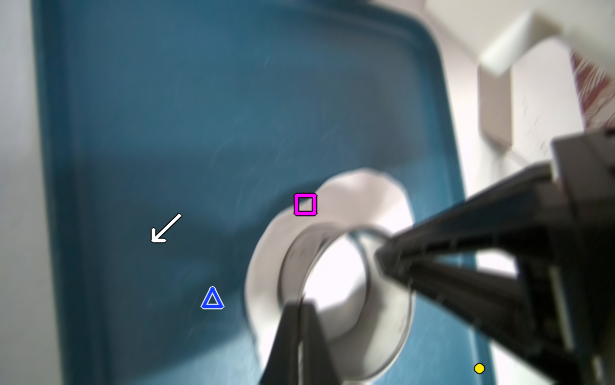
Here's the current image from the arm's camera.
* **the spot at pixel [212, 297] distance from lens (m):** 0.106
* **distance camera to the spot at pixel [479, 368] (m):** 0.184
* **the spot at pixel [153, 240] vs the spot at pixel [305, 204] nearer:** spot at pixel [153, 240]
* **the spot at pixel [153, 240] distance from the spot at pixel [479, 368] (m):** 0.265
